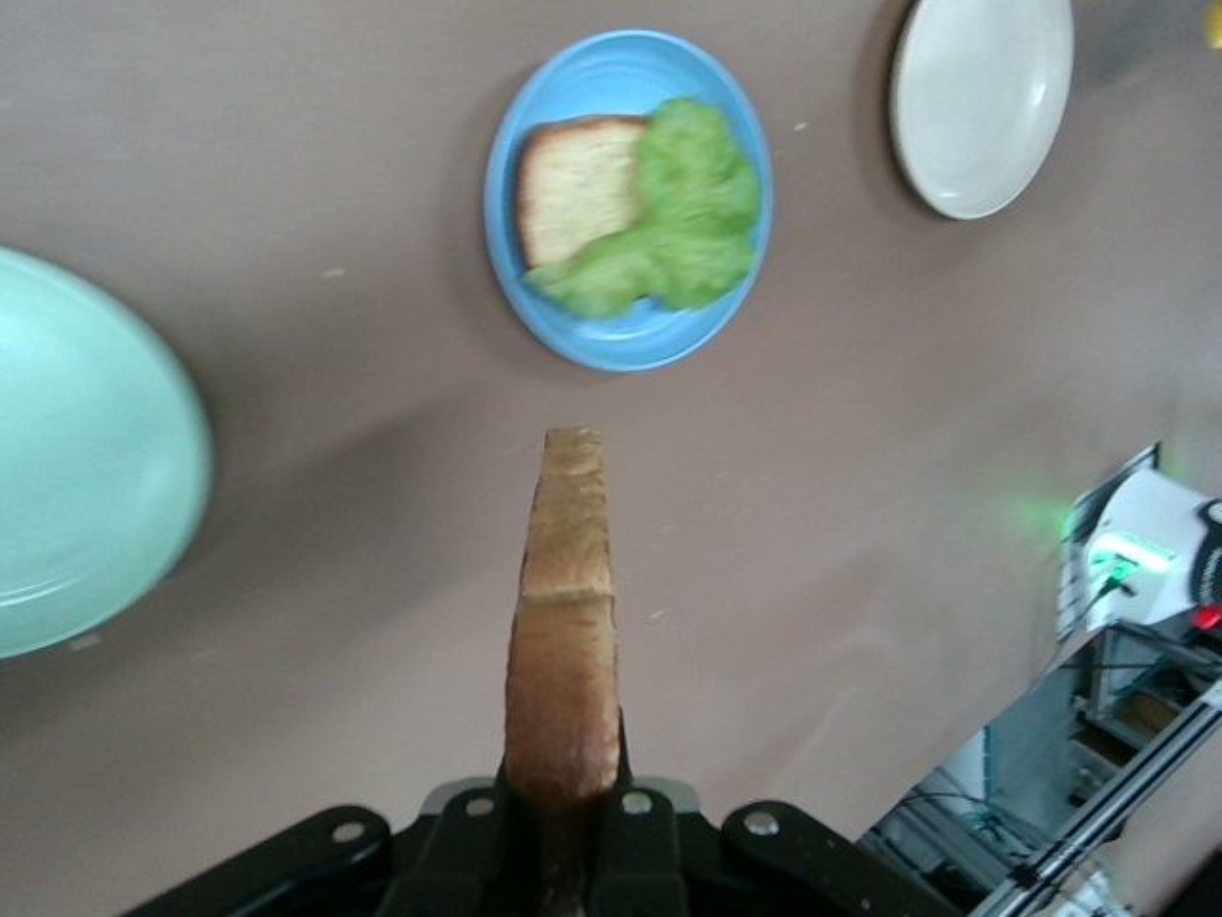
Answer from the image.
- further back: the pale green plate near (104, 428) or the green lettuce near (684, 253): The green lettuce.
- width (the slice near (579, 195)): 7.5 cm.
